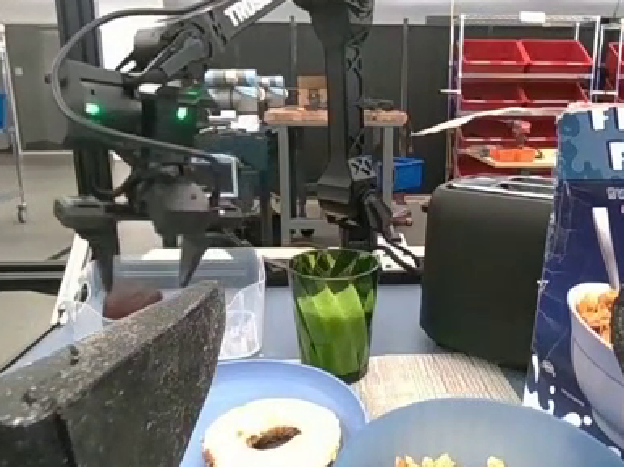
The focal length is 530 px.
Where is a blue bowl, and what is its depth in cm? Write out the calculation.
Location: (560, 462)
Opposite edges: (345, 448), (607, 448)
Size in the image = 607 - 345 = 262 px
Real size ≈ 15.7 cm
Distance = focal length · real size / size in the image = 530 · 15.7 / 262 = 31.8 cm
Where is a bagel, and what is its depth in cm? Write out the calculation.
Location: (272, 440)
Opposite edges: (206, 462), (340, 428)
Size in the image = √((340 - 206)² + (462 - 428)²) = 138 px
Real size ≈ 9.4 cm
Distance = focal length · real size / size in the image = 530 · 9.4 / 138 = 36.1 cm
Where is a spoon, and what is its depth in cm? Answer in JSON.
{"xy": [598, 212], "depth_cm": 33.1}
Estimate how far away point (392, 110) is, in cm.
265.0
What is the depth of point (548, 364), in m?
0.37
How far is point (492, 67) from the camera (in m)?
3.68
